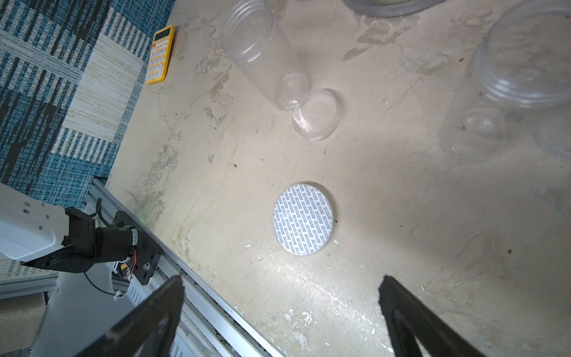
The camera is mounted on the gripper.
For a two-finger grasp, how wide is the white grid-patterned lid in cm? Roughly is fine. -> 8
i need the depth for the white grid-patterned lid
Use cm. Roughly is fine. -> 25
